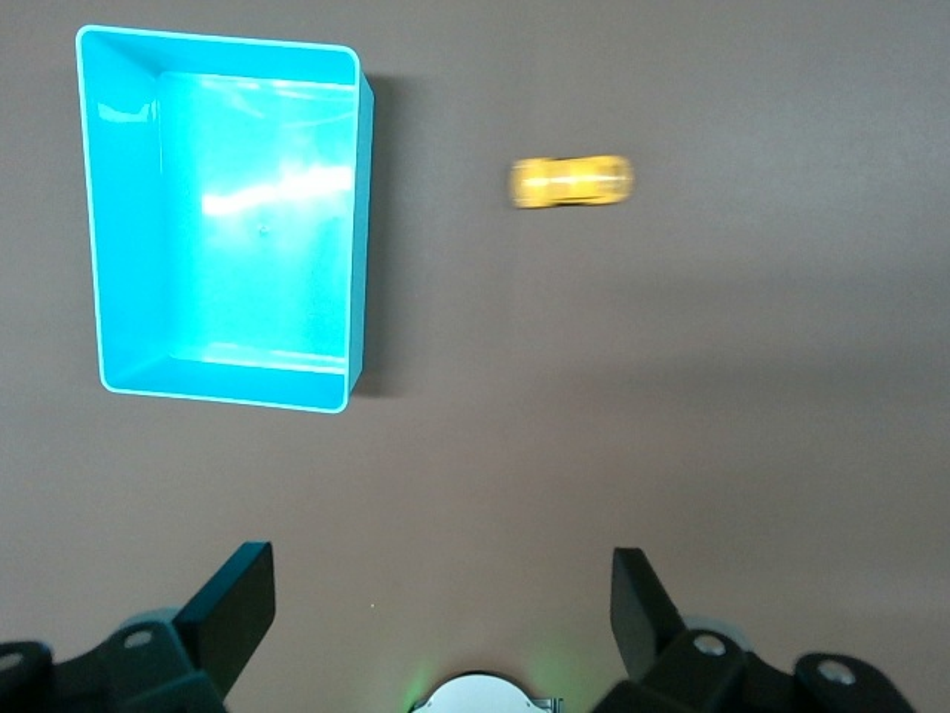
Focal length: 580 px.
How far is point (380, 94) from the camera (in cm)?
57.1
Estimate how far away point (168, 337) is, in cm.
63.8
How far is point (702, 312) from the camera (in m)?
0.613
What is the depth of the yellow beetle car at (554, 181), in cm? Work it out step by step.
Physical size ≈ 12.5 cm
Opposite edges: (511, 183), (634, 178)
Size in pixels = √((634 - 511)² + (183 - 178)²) = 123 px
Depth = focal length × physical size / size in pixels = 580 × 12.5 / 123 = 58.9 cm
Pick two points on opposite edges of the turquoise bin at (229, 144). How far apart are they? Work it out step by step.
Physical size ≈ 32.4 cm
Opposite edges: (211, 400), (226, 37)
Size in pixels = √((226 - 211)² + (400 - 37)²) = 363 px
